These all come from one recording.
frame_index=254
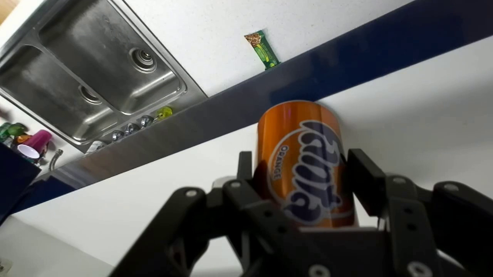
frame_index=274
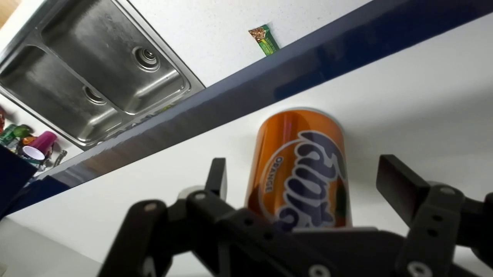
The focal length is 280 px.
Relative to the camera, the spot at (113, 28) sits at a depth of 92.5 cm.
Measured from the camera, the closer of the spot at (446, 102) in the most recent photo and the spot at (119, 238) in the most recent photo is the spot at (119, 238) in the most recent photo.
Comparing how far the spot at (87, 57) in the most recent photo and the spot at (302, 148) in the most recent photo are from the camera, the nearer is the spot at (302, 148) in the most recent photo.
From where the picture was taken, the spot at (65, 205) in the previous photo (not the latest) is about 34.9 cm away.
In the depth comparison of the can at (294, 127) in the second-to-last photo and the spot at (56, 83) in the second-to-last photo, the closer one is the can at (294, 127) in the second-to-last photo.
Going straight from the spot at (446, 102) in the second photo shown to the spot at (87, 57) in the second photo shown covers 114.2 cm.
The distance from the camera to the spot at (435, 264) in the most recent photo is 7.2 cm.
